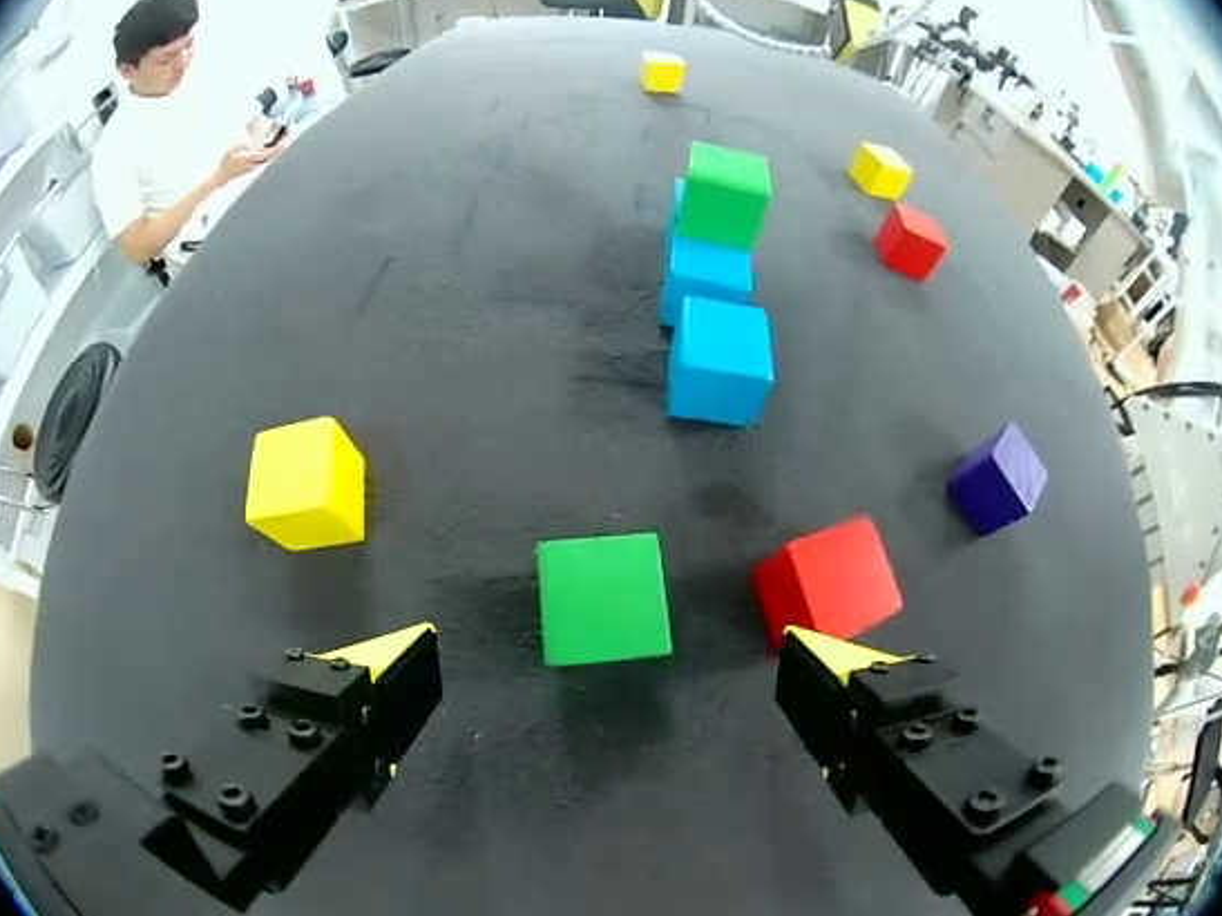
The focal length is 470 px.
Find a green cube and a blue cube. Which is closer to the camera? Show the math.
Green cube: at (602, 584), depth: about 11.1 cm
Blue cube: at (722, 351), depth: about 14.2 cm
Comparison: 11.1 < 14.2
Answer: green cube
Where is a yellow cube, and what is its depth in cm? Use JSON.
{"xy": [881, 170], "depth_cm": 23.4}
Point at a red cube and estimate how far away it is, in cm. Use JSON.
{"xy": [825, 584], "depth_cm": 11.2}
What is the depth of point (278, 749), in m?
0.047
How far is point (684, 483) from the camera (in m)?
0.155
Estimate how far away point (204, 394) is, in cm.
15.9
